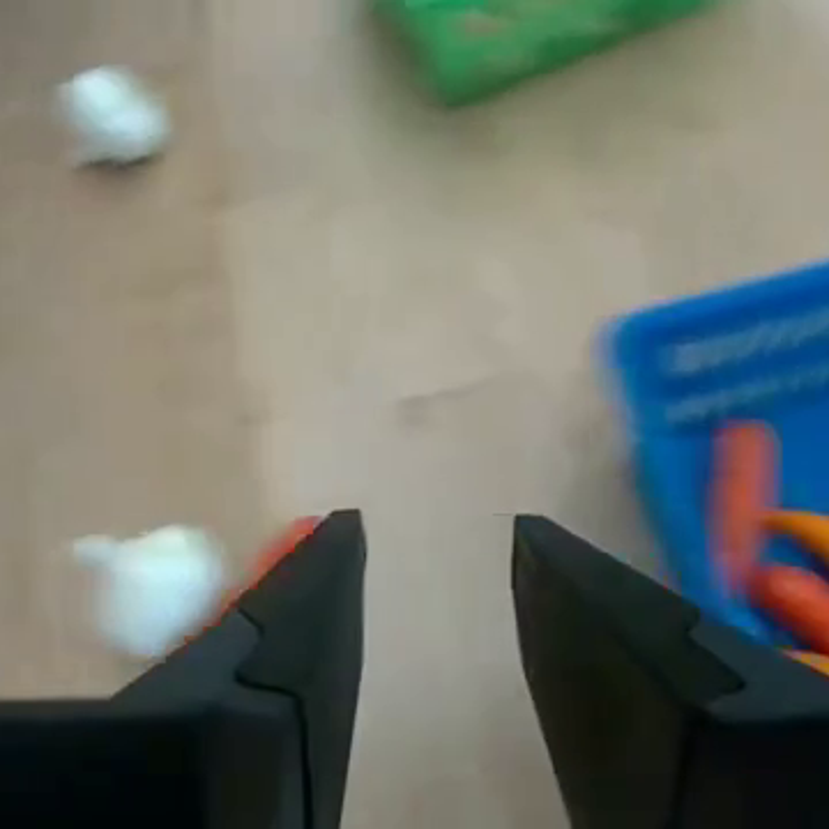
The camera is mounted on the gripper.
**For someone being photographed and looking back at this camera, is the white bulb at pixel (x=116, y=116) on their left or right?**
Right.

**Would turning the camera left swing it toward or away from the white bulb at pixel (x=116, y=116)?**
Toward.

